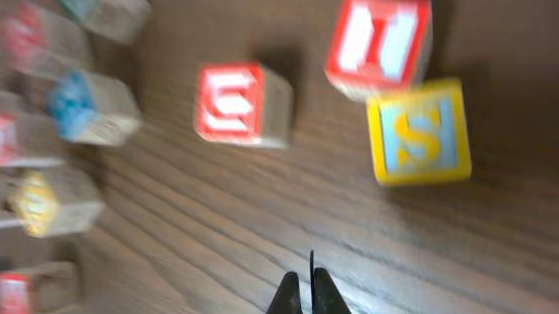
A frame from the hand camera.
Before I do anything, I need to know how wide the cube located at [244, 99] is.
4.2 centimeters
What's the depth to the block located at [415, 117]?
10.7 centimeters
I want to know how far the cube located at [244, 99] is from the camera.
13.3 centimeters
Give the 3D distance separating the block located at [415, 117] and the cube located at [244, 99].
6.7 centimeters
